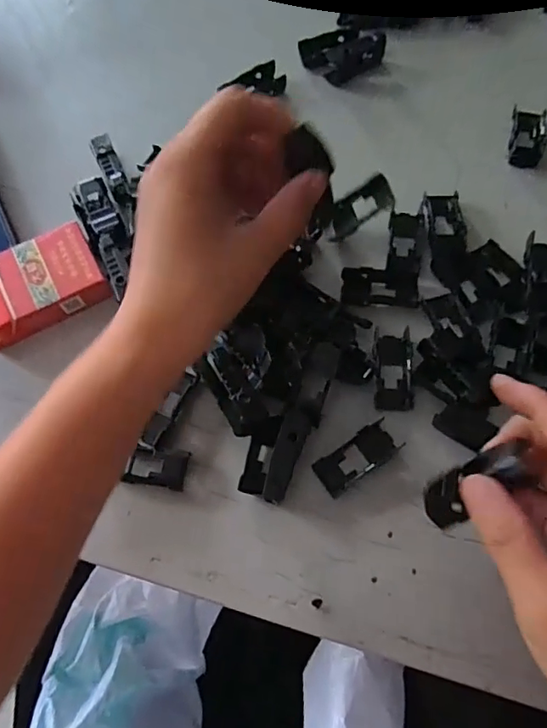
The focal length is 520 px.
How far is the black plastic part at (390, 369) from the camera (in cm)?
33.1
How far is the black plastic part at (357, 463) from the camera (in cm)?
31.4
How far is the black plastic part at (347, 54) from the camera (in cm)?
43.6
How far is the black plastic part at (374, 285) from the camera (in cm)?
35.5
